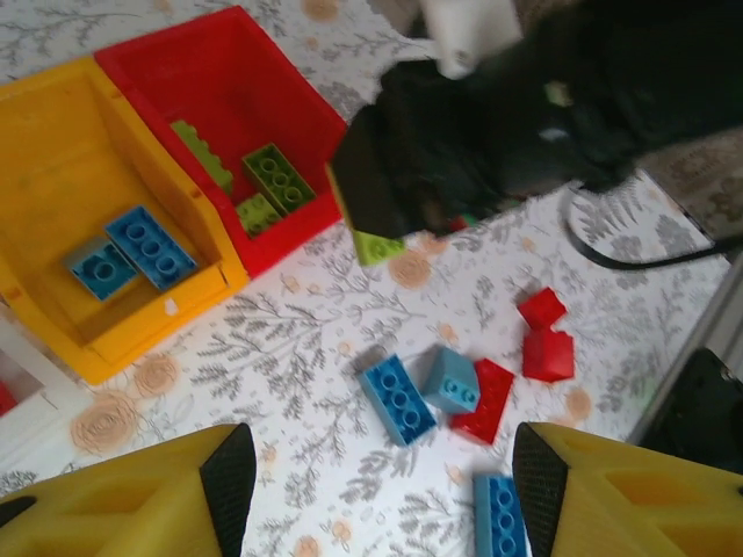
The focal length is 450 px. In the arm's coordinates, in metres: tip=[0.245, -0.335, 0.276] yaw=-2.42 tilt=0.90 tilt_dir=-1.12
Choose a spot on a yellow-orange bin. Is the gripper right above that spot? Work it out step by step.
Yellow-orange bin: pixel (47, 174)
Spot straight below the gripper: (268, 463)
Gap right in the image ≈ -0.181 m
Gap up in the image ≈ 0.202 m
Image right, in the arm's axes = (cos(yaw), sin(yaw)) = (cos(-2.42), sin(-2.42)) = (-0.751, -0.661)
Image up, in the arm's axes = (-sin(yaw), cos(yaw)) = (0.661, -0.751)
Move = gap right × image right + gap up × image up = -0.181 × (-0.751, -0.661) + 0.202 × (0.661, -0.751) = (0.269, -0.032) m
Goal = tip + move = (0.245, -0.335) + (0.269, -0.032) = (0.514, -0.367) m
Distance to move = √(0.269² + (-0.032)²) = 0.271 m
Lined up (within 0.02 m)? 0.271 ≥ 0.02, so no
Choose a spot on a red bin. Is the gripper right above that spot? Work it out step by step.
Red bin: pixel (232, 76)
Spot straight below the gripper: (268, 463)
Gap right in the image ≈ -0.059 m
Gap up in the image ≈ 0.307 m
Image right, in the arm's axes = (cos(yaw), sin(yaw)) = (cos(-2.42), sin(-2.42)) = (-0.751, -0.661)
Image up, in the arm's axes = (-sin(yaw), cos(yaw)) = (0.661, -0.751)
Move = gap right × image right + gap up × image up = -0.059 × (-0.751, -0.661) + 0.307 × (0.661, -0.751) = (0.247, -0.192) m
Goal = tip + move = (0.245, -0.335) + (0.247, -0.192) = (0.492, -0.527) m
Distance to move = √(0.247² + (-0.192)²) = 0.313 m
Lined up (within 0.02 m)? 0.313 ≥ 0.02, so no
